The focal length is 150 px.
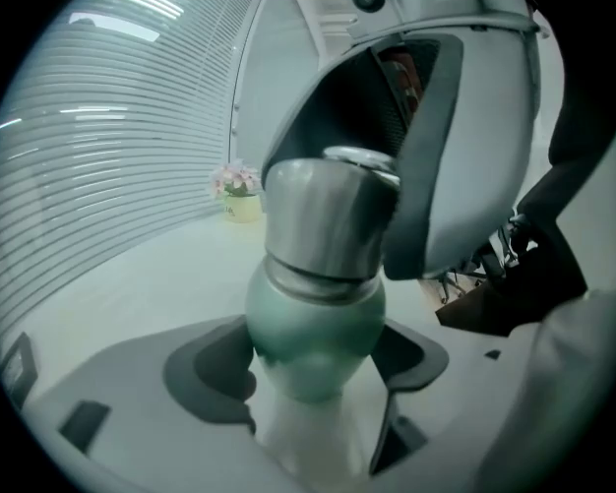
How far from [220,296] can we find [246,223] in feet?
0.945

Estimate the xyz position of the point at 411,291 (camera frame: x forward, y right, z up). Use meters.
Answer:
(0.202, 0.164, -0.073)

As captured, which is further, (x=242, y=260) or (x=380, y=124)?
(x=242, y=260)

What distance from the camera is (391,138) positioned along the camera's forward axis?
0.303ft

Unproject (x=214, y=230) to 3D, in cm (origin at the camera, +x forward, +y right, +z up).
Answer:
(35.7, -25.0, 4.1)

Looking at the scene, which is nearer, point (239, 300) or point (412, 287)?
point (239, 300)

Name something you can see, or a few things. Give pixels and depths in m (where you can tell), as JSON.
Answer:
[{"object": "travel cup", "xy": [314, 328], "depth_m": 0.066}, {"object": "steel lid", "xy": [330, 215]}]

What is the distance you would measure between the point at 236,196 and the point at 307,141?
39.3 centimetres

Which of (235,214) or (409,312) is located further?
(235,214)

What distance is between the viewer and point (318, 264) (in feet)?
0.209

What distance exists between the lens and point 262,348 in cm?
8.1

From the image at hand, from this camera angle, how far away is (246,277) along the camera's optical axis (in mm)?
208

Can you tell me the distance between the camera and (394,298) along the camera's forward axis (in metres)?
0.188

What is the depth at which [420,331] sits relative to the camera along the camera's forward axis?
0.137 metres

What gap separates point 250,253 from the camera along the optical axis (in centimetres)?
27.2

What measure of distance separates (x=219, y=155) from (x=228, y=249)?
1.360 feet

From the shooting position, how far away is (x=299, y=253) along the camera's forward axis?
2.52 inches

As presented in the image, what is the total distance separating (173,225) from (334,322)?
51.3 centimetres
